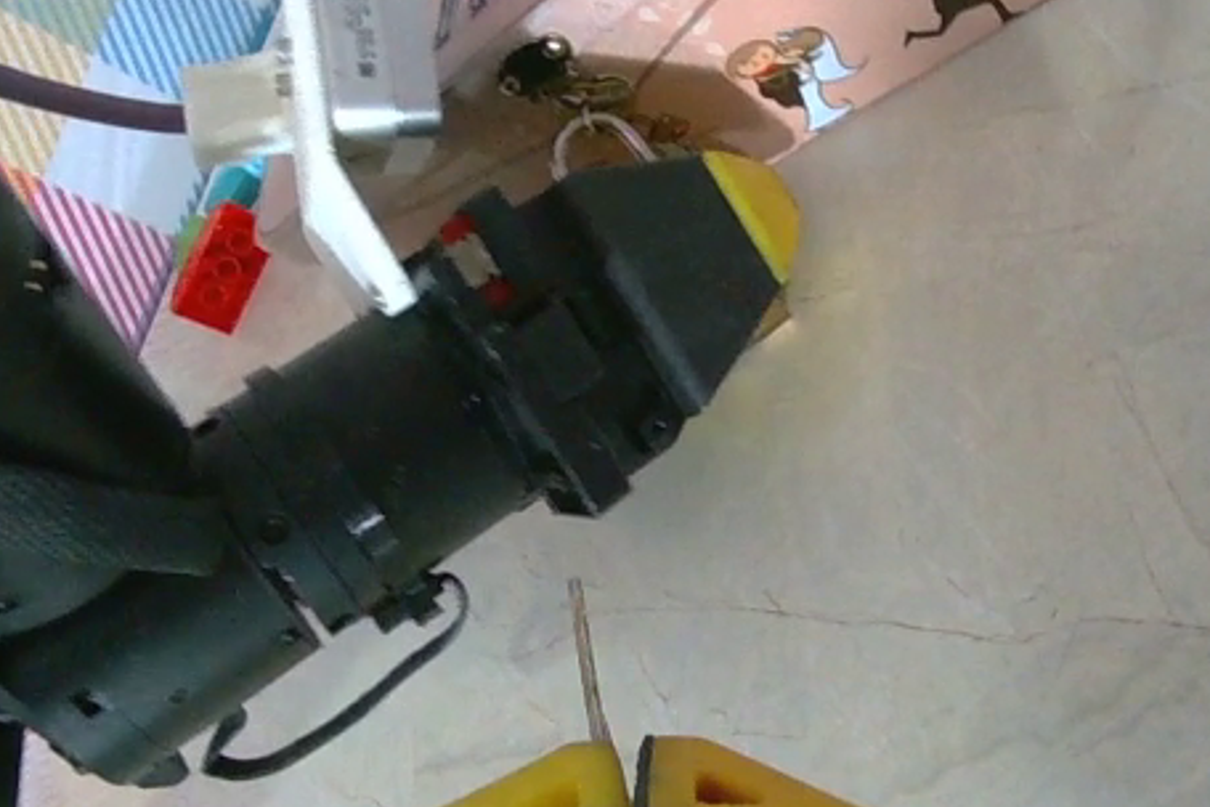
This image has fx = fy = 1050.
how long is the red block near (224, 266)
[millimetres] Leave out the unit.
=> 63
